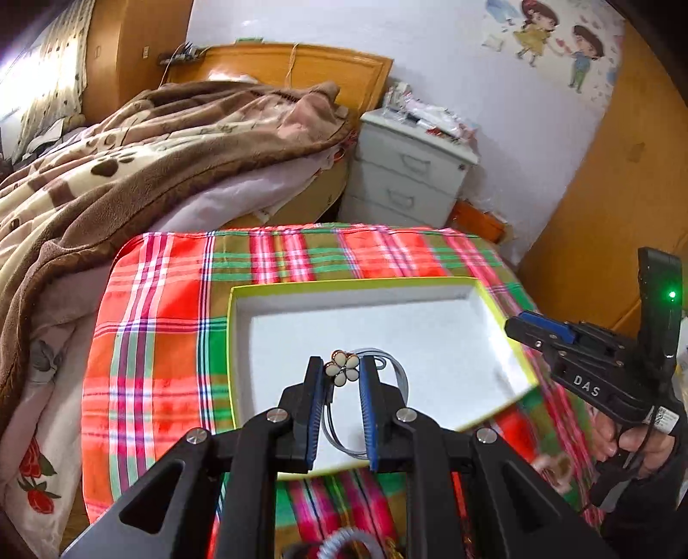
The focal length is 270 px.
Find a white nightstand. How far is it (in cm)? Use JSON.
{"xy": [407, 175], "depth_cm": 79.6}
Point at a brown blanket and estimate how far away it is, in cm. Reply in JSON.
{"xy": [182, 150], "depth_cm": 36.8}
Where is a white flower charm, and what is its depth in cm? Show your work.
Pixel: (342, 367)
Edges: (341, 386), (342, 350)
Size in the image = sqrt((342 - 341)**2 + (386 - 350)**2) = 36 px
True size ~ 1.7 cm
Depth = focal length * true size / size in the image = 270 * 1.7 / 36 = 12.8 cm
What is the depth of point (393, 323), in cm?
25.8
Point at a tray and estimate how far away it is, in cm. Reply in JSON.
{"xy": [443, 327], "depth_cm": 27.1}
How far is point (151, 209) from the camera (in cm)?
32.1
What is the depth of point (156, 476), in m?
0.043
